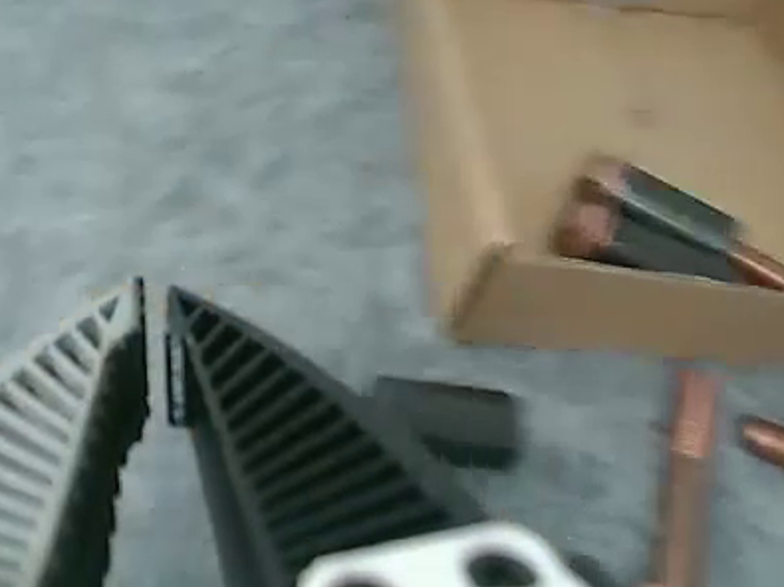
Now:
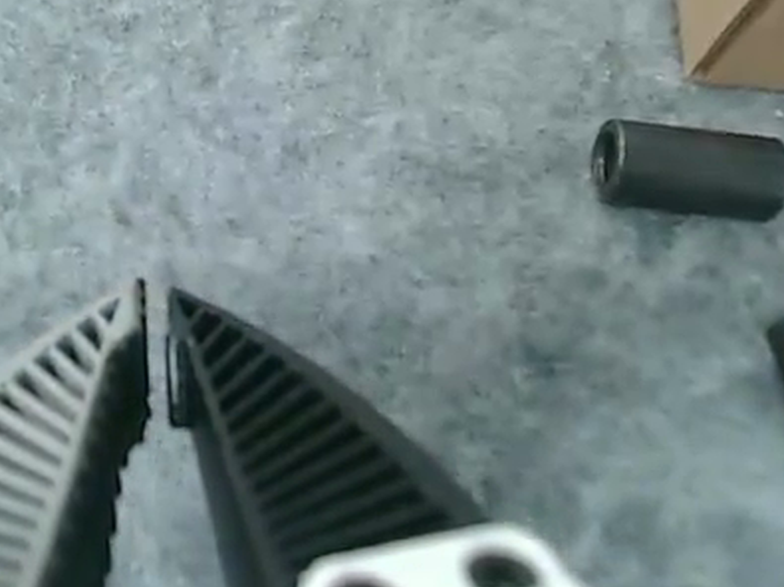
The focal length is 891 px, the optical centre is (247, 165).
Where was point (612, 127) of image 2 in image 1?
[373, 381]
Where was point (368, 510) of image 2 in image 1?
on the gripper
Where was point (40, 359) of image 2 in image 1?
on the gripper
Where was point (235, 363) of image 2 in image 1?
on the gripper
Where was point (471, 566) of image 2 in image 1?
on the gripper
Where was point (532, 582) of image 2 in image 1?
on the gripper
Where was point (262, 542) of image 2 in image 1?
on the gripper
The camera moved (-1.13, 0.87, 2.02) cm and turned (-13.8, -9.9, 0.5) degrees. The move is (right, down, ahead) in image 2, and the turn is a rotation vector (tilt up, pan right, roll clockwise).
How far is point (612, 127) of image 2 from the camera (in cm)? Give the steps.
Match in image 1: (373, 381)
Lens distortion: small
With the camera's turn undone = (373, 381) rotated by (13.8, 9.9, -0.5) degrees = (531, 164)
Disparity in x = 531 − 612 = -81 px
Pixels from centre = 531 − 247 = 284 px
Depth = (focal length × move right − pixels from centre × move ahead) ÷ disparity = (891 × (-1.13) − 284 × 2.02) ÷ (-81) = (-1006.83 − 573.68) ÷ (-81) = -1580.51 ÷ (-81) = 19.5 cm
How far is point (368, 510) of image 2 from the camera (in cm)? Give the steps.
Match in image 1: it moves with the camera, so can't triangulate
Depth by eye ≈ 8.8 cm
